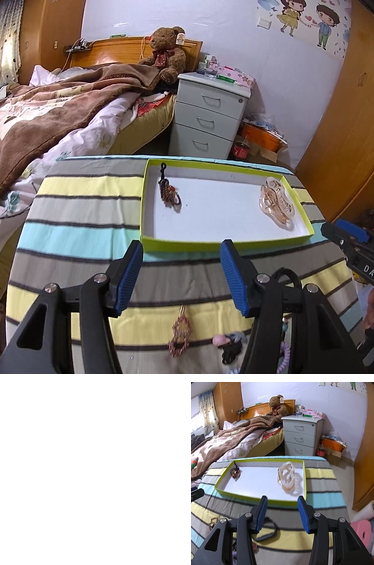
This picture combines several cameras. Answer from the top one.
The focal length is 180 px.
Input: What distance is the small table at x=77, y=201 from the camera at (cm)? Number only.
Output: 22.8
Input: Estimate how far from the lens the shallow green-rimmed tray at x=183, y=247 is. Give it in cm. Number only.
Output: 19.4
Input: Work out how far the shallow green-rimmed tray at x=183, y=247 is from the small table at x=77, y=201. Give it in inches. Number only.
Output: 6.8
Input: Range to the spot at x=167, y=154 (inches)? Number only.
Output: 46.2
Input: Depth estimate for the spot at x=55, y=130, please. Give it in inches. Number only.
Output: 17.5
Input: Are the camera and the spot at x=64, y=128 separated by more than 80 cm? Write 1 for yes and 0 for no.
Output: 0
